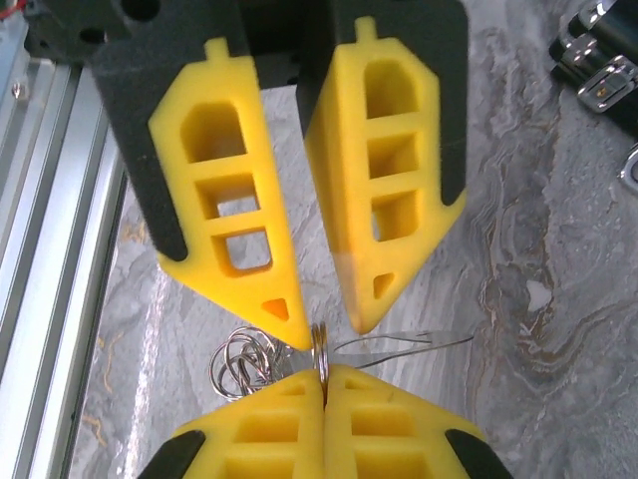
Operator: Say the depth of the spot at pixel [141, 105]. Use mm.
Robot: Somewhere near 65mm.
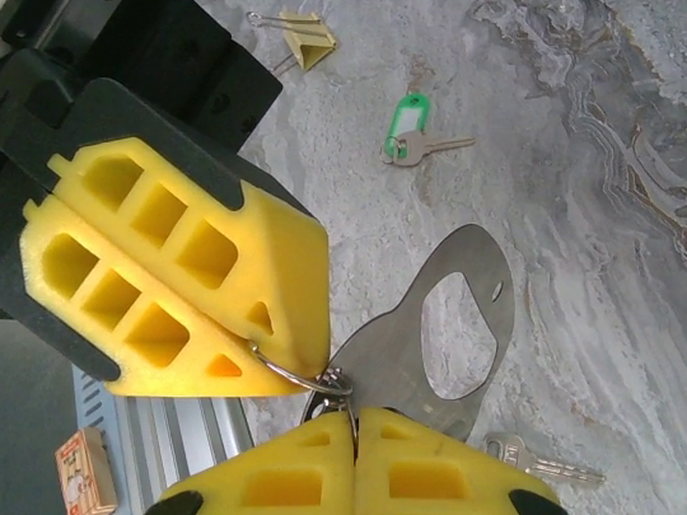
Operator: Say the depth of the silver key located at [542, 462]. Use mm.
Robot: Somewhere near 227mm.
